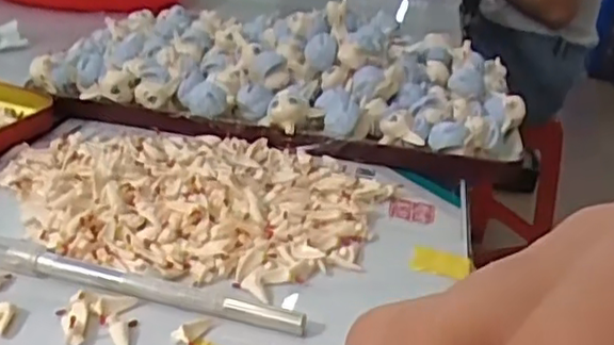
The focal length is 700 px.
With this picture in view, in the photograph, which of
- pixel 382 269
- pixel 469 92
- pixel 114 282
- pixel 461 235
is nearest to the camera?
pixel 114 282

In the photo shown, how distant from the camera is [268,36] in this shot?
48.7 cm

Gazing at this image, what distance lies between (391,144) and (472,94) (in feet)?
0.263

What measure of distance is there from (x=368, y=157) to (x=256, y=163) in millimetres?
63

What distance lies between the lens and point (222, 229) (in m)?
0.298

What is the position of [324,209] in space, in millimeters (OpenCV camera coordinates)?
(8, 17, 327)

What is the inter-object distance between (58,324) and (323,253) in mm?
109

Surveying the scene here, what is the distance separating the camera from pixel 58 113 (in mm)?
413

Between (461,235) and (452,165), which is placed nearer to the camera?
(461,235)

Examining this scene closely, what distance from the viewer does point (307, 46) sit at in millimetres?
455

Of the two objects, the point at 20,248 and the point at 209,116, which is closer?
the point at 20,248

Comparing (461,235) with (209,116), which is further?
(209,116)

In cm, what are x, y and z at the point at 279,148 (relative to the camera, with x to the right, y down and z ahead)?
(-1.5, -1.4, 39.4)

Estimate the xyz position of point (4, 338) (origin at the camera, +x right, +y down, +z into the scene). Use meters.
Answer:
(-0.100, 0.055, 0.236)

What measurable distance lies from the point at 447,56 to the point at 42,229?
0.999 feet

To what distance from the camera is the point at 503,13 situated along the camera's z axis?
53.94 inches

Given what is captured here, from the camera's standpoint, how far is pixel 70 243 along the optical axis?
11.21 inches

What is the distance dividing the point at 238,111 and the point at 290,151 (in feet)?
0.149

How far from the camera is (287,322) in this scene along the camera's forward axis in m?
0.252

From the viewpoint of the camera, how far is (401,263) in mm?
300

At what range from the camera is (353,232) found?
31.7 cm

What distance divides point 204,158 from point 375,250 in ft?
0.363

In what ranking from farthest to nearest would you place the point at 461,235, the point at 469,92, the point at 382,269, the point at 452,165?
the point at 469,92
the point at 452,165
the point at 461,235
the point at 382,269
